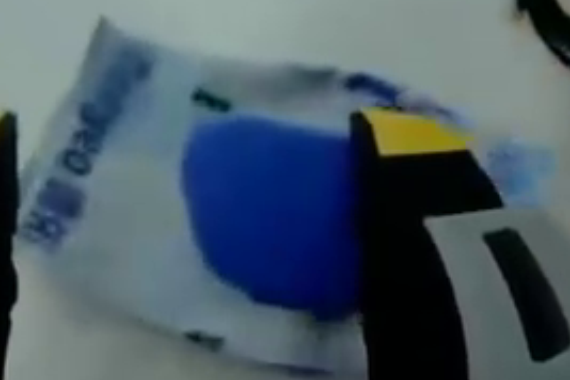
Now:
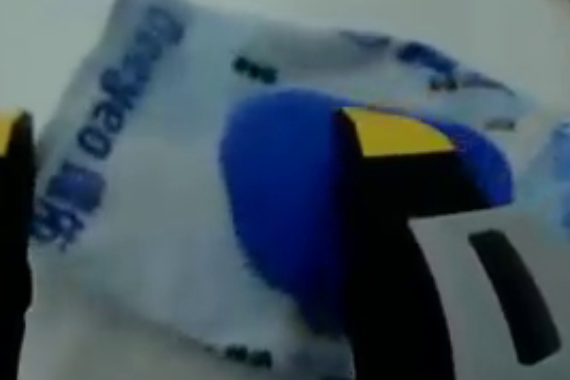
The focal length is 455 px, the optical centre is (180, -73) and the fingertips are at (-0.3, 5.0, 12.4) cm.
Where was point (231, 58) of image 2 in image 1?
[190, 92]
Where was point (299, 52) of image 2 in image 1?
[252, 85]
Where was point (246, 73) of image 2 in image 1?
[204, 103]
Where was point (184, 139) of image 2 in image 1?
[152, 160]
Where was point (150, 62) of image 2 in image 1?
[121, 97]
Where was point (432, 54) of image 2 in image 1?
[377, 83]
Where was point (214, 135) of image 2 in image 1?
[176, 157]
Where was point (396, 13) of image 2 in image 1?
[355, 44]
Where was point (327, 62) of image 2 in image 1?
[278, 93]
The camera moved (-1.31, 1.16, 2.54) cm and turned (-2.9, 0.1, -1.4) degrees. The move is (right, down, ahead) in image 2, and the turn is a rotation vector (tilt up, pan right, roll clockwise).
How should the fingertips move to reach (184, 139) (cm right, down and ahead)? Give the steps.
In image 1: (152, 160)
Lens distortion: too large to triangulate
Estimated depth ~ 13.3 cm
Right of the camera ~ 0.1 cm
Down from the camera ~ 6.8 cm
Offset = (right, down, depth) - fingertips = (0.1, 6.8, 13.3) - (-0.3, 5.0, 12.4) = (0.4, 1.8, 0.9) cm
Between the fingers? maybe
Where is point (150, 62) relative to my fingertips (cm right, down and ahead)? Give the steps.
In image 1: (121, 97)
Lens distortion: too large to triangulate
Estimated depth ~ 15.2 cm
Right of the camera ~ -1.0 cm
Down from the camera ~ 4.7 cm
Offset = (right, down, depth) - fingertips = (-1.0, 4.7, 15.2) - (-0.3, 5.0, 12.4) = (-0.7, -0.3, 2.8) cm
Between the fingers? no
